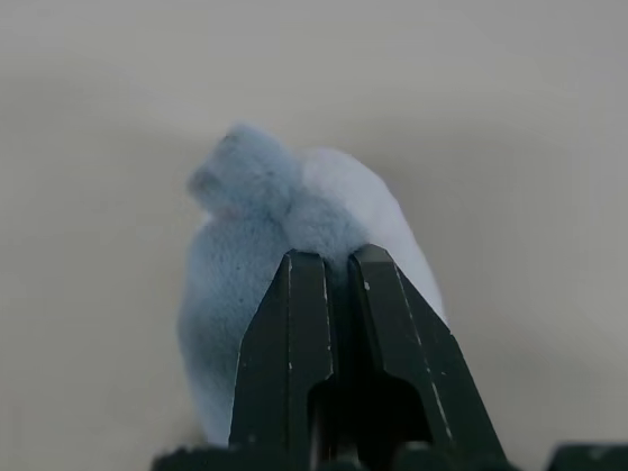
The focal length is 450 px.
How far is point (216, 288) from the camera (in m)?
0.096
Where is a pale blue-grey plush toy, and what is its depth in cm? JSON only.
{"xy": [273, 201], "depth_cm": 9.5}
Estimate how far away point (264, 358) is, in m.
0.062
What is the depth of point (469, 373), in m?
0.061
